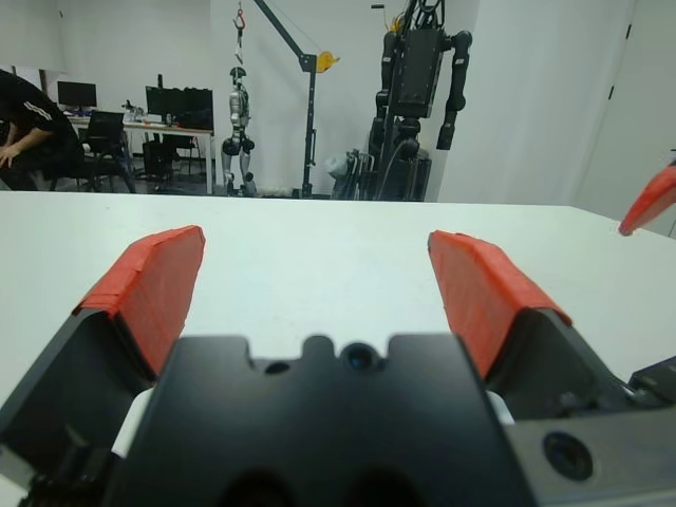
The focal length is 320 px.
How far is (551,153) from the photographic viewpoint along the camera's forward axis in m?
3.276

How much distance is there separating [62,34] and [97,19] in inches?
19.04

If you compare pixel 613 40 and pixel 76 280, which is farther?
pixel 613 40

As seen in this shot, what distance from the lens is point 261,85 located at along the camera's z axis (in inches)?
148.28

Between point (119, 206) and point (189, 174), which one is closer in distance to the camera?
point (119, 206)

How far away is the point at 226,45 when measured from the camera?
11.530 feet

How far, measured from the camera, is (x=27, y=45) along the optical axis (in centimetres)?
338.7

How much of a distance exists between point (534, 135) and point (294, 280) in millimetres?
3871

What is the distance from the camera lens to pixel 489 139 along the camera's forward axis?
322.9cm

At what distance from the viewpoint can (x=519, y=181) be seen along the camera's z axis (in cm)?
337.9

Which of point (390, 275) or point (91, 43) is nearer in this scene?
point (390, 275)

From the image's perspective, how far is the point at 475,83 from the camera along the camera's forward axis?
303.8cm

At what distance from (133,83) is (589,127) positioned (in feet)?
17.165

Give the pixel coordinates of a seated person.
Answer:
(26,117)

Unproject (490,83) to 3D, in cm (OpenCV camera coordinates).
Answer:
(166.1, -174.6, 303.6)

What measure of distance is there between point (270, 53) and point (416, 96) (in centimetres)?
193.1

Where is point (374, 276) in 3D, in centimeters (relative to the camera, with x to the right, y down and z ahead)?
(6.6, 1.2, 37.1)

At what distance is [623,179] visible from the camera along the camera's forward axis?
296.7cm
